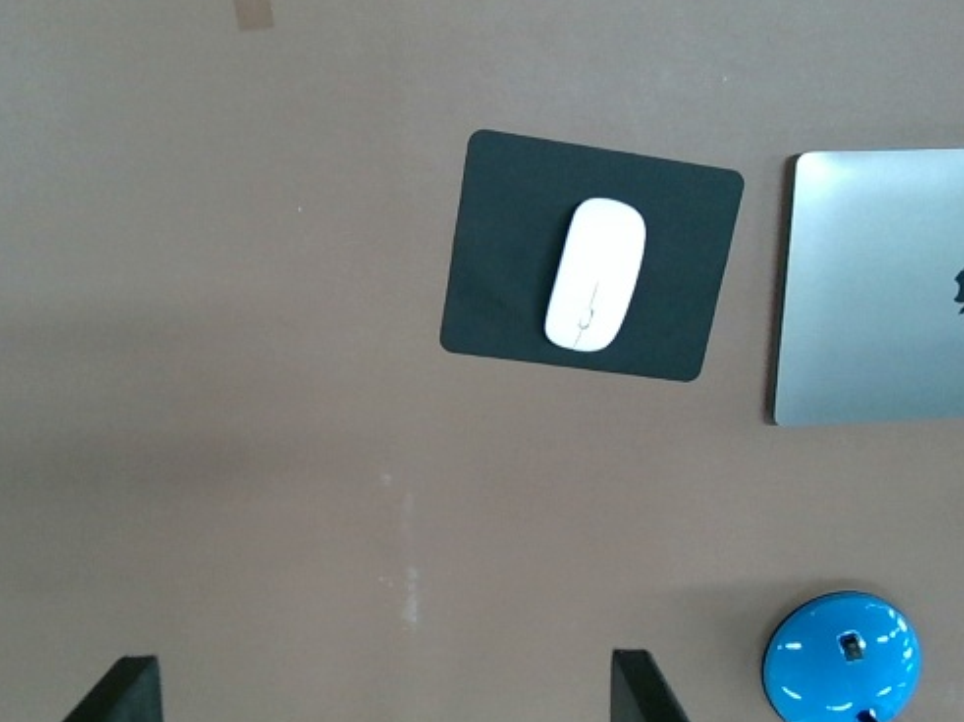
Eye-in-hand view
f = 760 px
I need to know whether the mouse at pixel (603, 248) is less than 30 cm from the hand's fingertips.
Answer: no
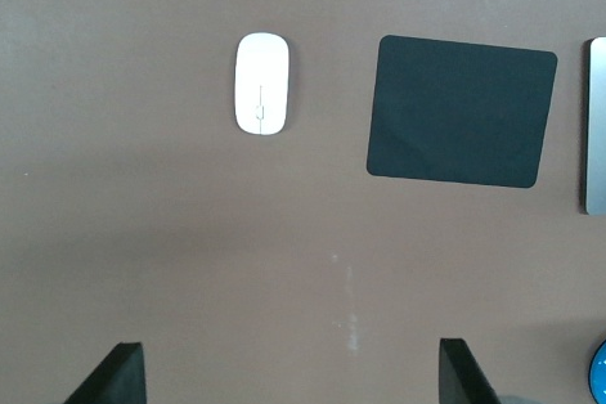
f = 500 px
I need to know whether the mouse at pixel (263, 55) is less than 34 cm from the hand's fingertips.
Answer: no
